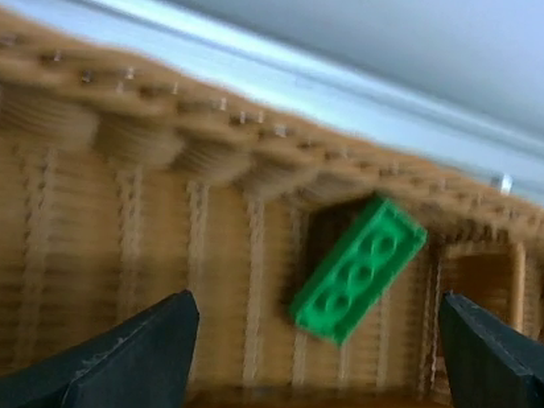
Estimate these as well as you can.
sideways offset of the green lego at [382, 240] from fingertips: 1.0 in right
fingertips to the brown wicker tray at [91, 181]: 3.7 in
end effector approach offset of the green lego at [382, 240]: 2.4 in
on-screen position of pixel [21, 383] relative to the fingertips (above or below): below
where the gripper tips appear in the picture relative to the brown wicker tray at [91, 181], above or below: below
